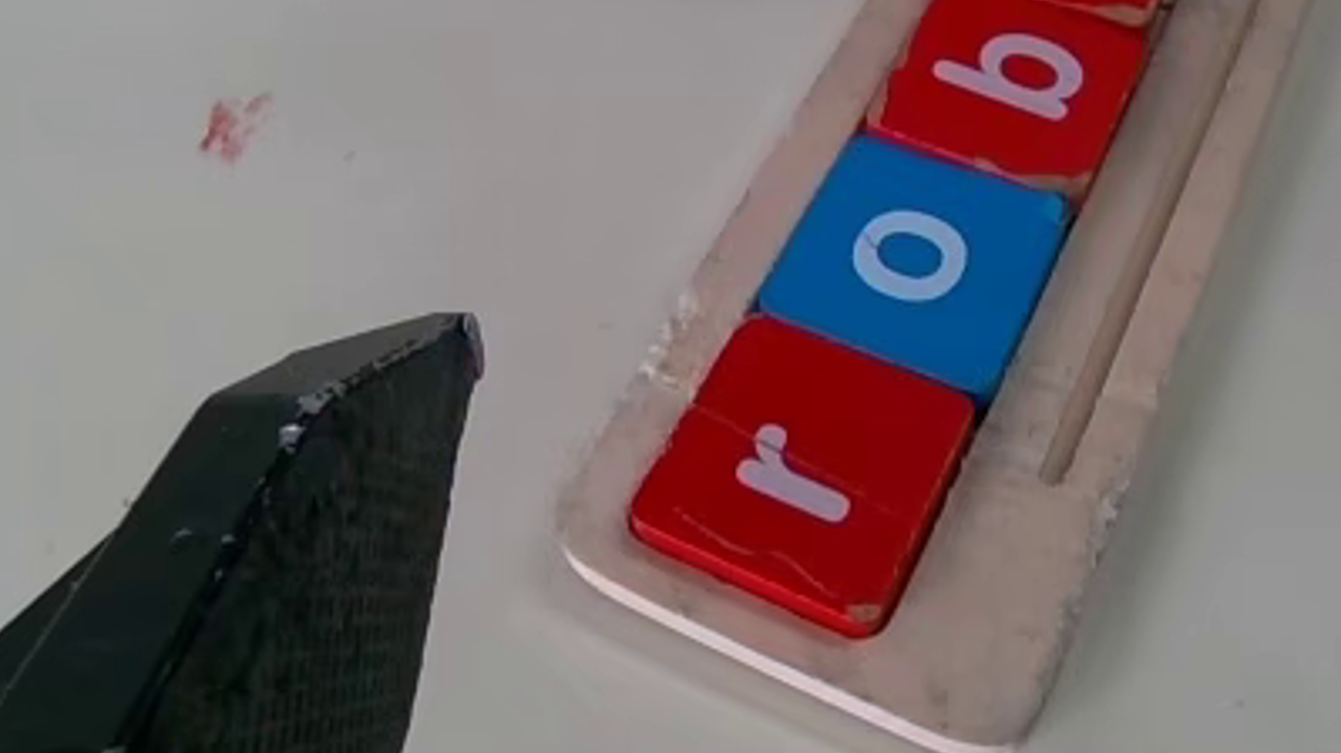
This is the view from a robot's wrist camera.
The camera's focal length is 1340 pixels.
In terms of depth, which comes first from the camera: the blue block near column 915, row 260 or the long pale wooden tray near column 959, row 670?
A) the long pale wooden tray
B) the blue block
A) the long pale wooden tray
